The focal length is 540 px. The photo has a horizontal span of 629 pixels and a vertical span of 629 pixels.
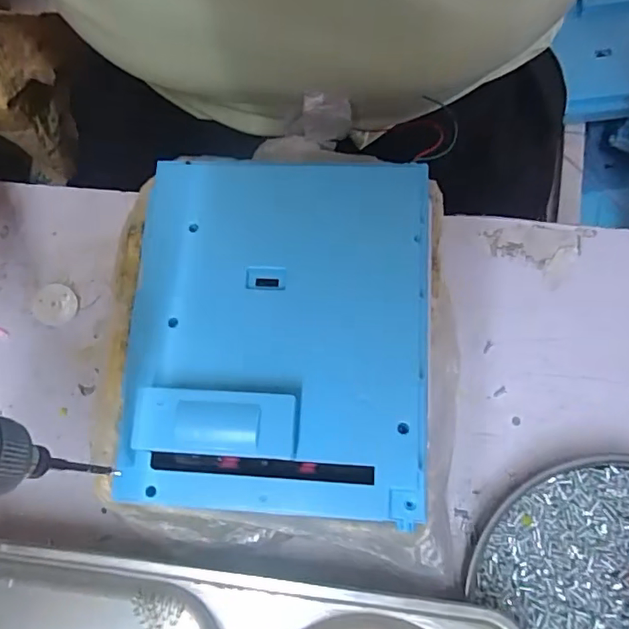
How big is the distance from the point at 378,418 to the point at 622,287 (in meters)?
0.17

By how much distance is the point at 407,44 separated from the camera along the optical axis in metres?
0.24

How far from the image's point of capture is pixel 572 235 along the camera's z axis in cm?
30.0

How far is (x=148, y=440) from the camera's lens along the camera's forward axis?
0.19 metres

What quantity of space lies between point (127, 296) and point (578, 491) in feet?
0.74

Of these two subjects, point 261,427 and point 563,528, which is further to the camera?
point 563,528

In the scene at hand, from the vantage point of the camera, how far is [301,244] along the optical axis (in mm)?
235

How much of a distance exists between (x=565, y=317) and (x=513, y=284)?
0.03 metres

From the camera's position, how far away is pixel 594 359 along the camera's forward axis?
0.906 feet

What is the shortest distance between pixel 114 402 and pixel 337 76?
0.18 m

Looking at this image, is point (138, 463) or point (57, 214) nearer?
point (138, 463)

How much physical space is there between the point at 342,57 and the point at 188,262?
4.49 inches

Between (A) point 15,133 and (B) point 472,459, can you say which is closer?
(B) point 472,459

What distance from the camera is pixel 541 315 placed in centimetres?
28.6

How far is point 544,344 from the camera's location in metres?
0.28

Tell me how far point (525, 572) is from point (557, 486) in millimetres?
41

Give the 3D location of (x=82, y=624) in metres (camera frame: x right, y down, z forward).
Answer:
(-0.108, 0.144, 0.235)

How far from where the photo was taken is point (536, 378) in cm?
27.4

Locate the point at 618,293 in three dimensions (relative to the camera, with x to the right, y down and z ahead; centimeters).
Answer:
(15.7, -1.0, 28.8)

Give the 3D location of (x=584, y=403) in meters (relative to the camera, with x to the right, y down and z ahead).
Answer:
(0.133, 0.045, 0.270)

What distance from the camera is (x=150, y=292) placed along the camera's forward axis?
233mm

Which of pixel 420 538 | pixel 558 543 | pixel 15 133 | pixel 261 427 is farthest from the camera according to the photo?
pixel 15 133

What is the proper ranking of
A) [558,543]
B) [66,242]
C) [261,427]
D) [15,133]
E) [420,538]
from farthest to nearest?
[15,133], [66,242], [558,543], [420,538], [261,427]
